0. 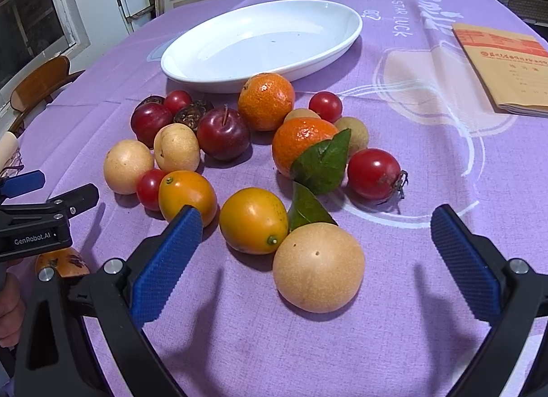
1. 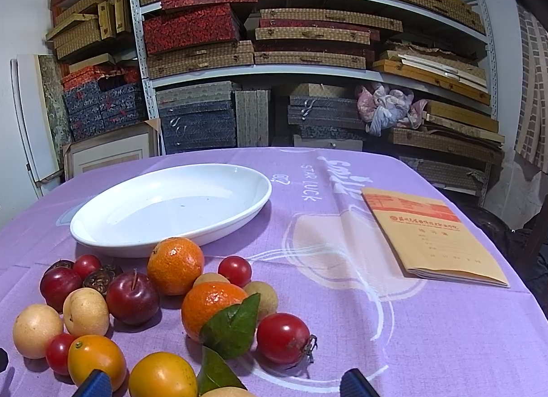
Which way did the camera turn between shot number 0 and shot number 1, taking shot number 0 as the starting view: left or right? right
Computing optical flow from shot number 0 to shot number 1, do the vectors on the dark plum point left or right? left
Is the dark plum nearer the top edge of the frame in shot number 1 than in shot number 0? no
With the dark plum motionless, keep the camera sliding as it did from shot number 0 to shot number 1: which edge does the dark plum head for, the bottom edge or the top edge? the bottom edge
